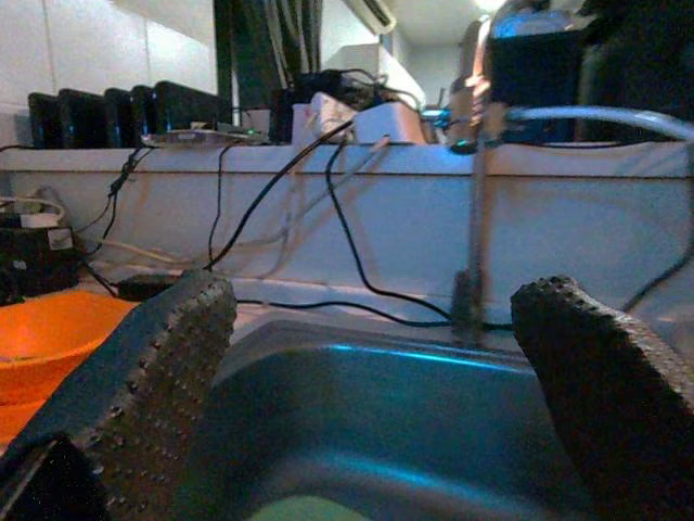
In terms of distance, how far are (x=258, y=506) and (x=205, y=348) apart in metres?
0.47

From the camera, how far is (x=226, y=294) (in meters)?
0.09

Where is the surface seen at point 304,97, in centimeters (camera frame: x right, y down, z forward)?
(-6.1, -23.1, 62.8)

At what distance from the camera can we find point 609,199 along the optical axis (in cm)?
47.3

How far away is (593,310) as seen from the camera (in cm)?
7.6

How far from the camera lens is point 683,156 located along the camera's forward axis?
429 millimetres

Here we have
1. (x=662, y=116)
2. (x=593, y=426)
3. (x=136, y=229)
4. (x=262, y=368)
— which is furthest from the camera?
(x=136, y=229)

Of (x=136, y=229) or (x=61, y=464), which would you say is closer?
(x=61, y=464)

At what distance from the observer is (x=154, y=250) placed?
28.38 inches

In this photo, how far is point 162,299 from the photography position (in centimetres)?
8.0

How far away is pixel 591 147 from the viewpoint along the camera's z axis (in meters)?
0.45

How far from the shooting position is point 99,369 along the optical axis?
6.2cm

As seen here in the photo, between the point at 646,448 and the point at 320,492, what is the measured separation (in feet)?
1.65

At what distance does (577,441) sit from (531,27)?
635mm

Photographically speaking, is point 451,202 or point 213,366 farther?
point 451,202

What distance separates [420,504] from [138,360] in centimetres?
50.4

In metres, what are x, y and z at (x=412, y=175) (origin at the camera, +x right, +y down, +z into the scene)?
(0.082, -0.101, 0.536)
